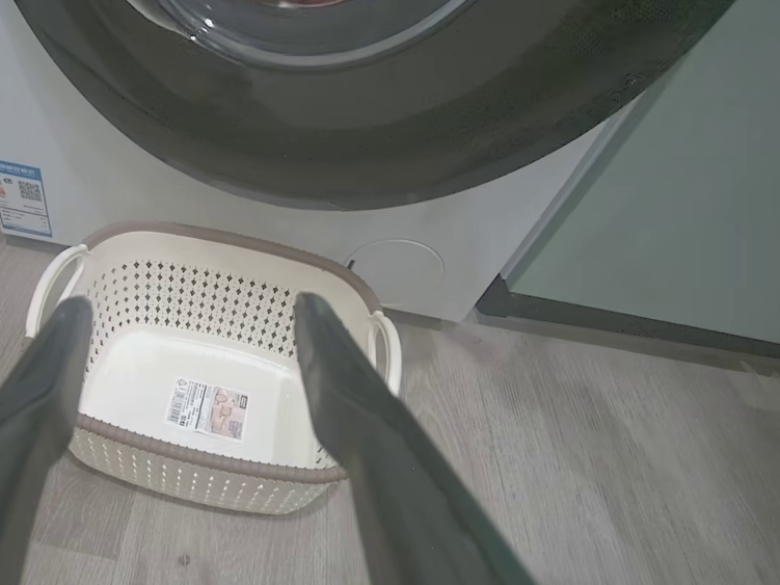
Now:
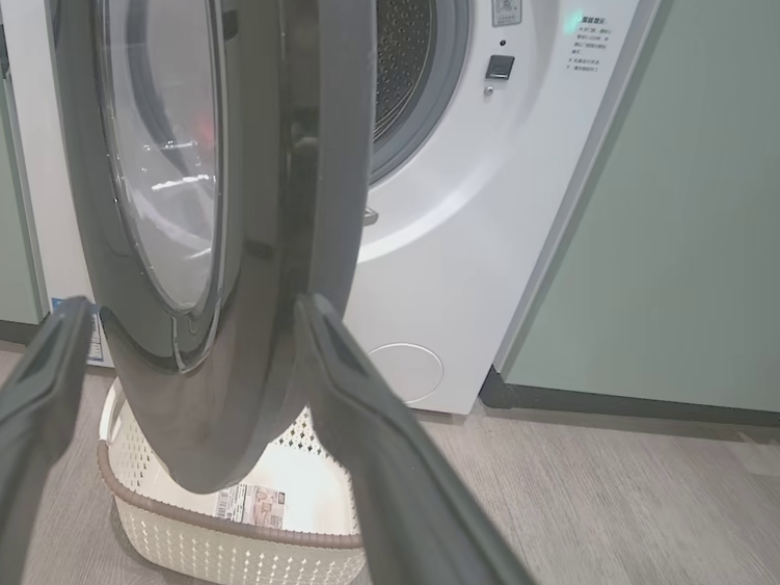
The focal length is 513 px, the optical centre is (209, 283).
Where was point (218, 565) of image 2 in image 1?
[162, 481]
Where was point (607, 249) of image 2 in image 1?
[672, 143]
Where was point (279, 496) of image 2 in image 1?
[241, 399]
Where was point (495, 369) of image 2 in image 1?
[502, 276]
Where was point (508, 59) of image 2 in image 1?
out of view
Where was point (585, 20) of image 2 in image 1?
out of view
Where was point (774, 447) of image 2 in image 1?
[775, 380]
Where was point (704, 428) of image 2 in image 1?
[707, 354]
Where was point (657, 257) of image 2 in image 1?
[729, 158]
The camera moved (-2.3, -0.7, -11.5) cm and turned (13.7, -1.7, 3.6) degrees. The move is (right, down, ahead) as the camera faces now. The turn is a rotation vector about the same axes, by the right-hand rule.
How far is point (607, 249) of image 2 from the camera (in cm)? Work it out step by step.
In image 1: (672, 143)
Lens distortion: too large to triangulate
Estimated depth ≈ 58.3 cm
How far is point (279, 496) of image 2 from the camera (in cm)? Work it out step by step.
In image 1: (241, 399)
Lens distortion: small
With the camera's turn undone = (241, 399) rotated by (-13.7, 1.7, -3.6) degrees = (272, 535)
Parallax in y = 535 - 496 = 39 px
Pixels from centre = 535 - 283 = 252 px
Depth = (focal length × move down - pixels from centre × move ahead) / parallax = (513 × (-0.7) - 252 × (-11.5)) / 39 = (-359.1 - (-2898)) / 39 = 2538.9 / 39 = 65.1 cm
